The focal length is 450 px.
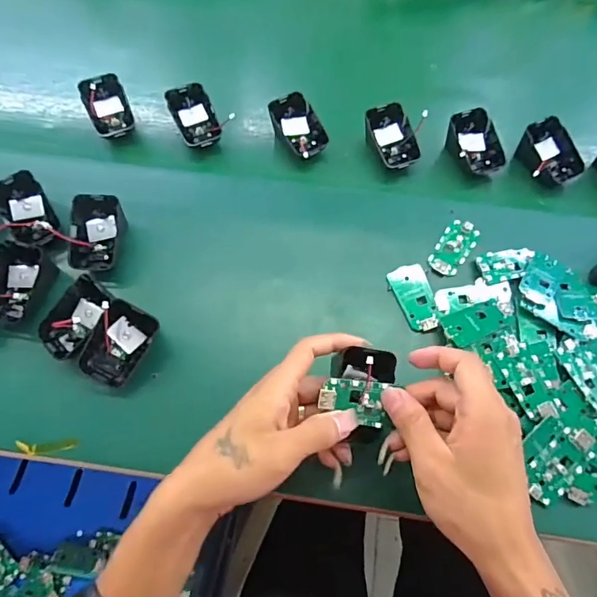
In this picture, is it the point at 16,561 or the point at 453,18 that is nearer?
the point at 16,561

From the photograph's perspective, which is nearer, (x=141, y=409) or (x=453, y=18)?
(x=141, y=409)

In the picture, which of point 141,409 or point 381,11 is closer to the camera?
point 141,409

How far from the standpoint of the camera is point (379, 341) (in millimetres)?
397

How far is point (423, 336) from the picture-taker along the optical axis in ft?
1.293

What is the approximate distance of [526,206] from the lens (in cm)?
47.6

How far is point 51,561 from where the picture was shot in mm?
525

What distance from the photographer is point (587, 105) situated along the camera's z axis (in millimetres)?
752

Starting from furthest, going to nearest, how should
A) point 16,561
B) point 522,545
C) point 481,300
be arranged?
point 16,561, point 481,300, point 522,545

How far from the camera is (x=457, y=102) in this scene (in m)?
0.743

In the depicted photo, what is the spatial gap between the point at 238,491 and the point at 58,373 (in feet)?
0.691

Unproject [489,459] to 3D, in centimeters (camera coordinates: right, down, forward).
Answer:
(11.2, 9.4, 25.8)

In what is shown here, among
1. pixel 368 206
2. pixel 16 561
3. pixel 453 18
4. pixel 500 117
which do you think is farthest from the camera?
pixel 500 117

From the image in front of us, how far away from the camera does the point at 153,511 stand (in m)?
0.278

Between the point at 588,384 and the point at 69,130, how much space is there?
1.951 feet

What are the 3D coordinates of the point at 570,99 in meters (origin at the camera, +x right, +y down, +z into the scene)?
(0.456, -0.333, 0.741)

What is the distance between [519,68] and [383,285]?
0.528m

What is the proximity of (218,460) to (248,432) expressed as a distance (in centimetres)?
2.4

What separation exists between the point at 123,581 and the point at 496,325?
13.15 inches

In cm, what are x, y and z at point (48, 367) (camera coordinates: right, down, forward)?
(-21.5, 6.0, 39.0)

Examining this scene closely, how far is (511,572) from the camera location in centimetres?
24.4

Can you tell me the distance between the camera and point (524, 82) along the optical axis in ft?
2.349

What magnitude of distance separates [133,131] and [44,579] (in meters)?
0.523
